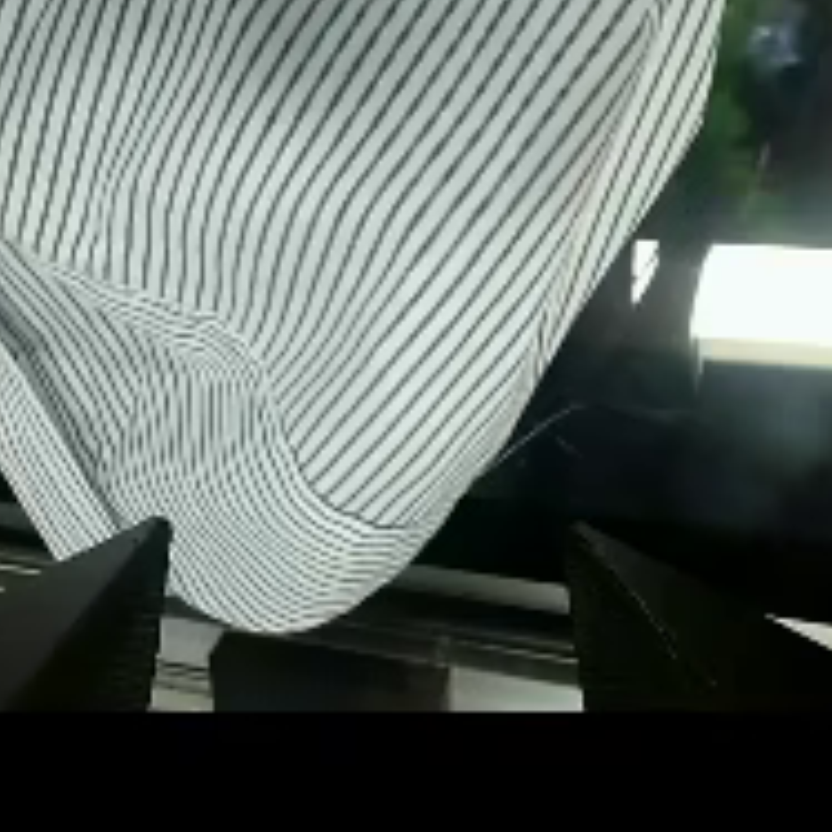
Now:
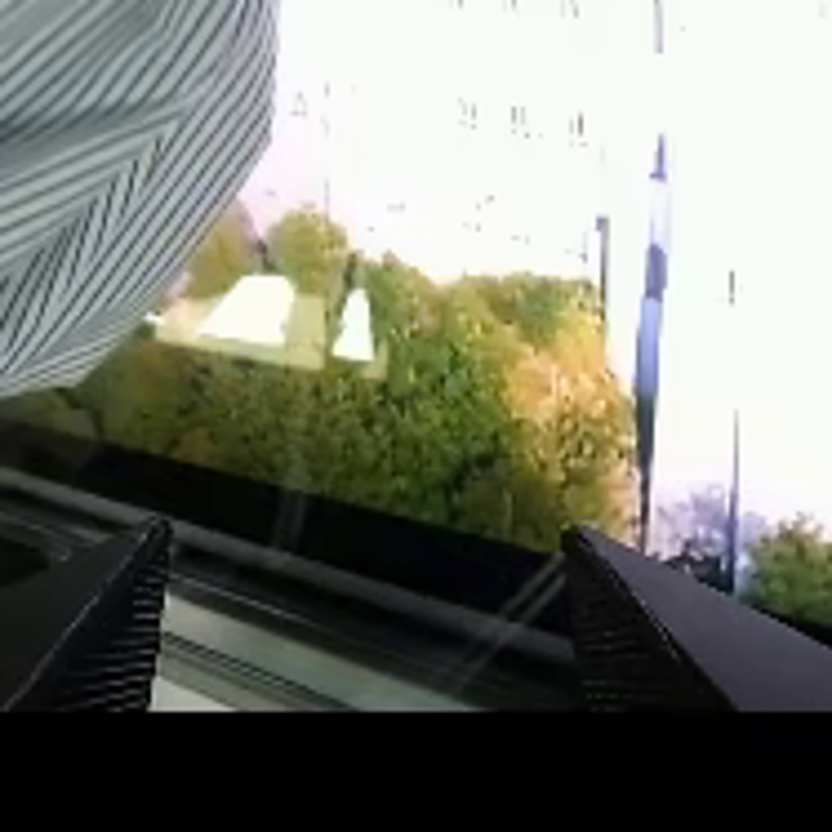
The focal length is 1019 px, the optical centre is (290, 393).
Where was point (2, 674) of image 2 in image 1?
on the gripper
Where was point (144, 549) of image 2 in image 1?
on the gripper
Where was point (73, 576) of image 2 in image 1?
on the gripper
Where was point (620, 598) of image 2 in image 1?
on the gripper
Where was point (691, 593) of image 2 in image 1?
on the gripper
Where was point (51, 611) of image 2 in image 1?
on the gripper
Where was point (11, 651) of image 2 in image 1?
on the gripper
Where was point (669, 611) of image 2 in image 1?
on the gripper
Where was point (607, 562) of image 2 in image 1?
on the gripper
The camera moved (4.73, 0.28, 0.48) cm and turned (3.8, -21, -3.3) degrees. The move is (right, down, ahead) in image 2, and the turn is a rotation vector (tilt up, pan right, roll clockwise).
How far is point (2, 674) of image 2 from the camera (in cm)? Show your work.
In image 1: it moves with the camera, so can't triangulate
Depth ≈ 11.1 cm
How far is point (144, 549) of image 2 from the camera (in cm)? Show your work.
In image 1: it moves with the camera, so can't triangulate
Depth ≈ 15.3 cm
